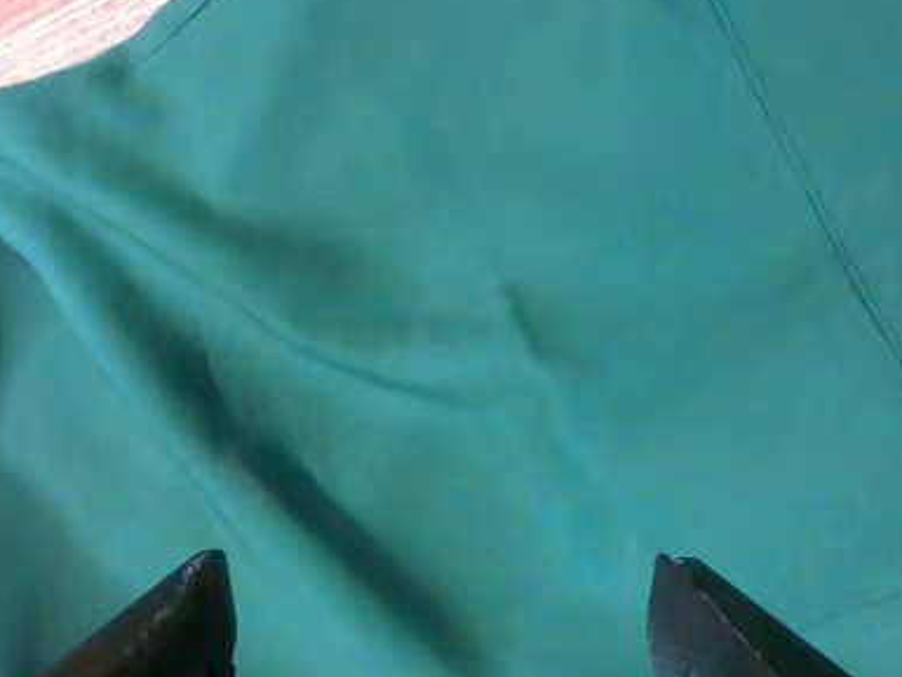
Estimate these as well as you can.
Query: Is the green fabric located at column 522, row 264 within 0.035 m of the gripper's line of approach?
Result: Yep
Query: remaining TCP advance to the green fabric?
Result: 0.141 m
